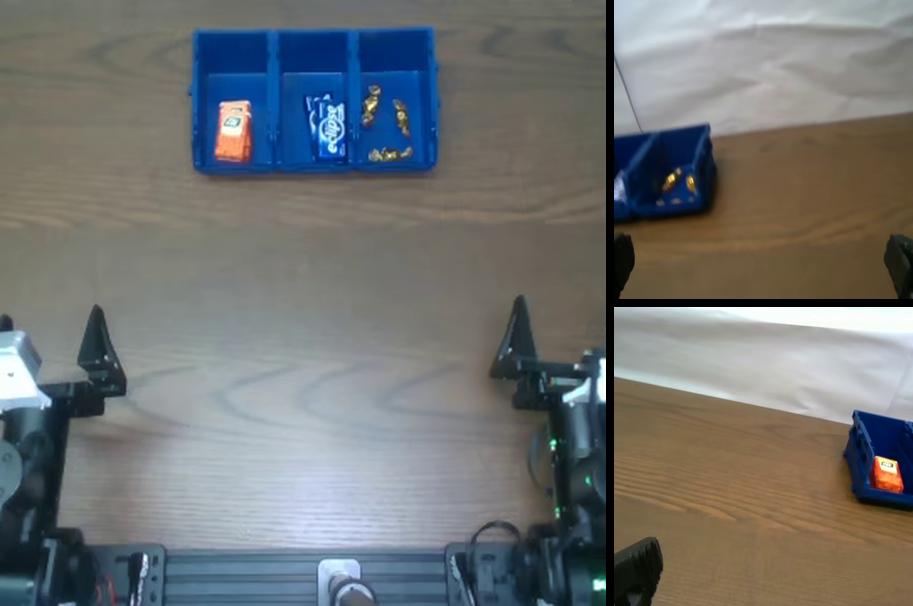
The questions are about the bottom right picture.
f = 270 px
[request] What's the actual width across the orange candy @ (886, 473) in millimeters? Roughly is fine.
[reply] 44 millimeters
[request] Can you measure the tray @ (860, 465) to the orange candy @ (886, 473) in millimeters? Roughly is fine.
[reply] 39 millimeters
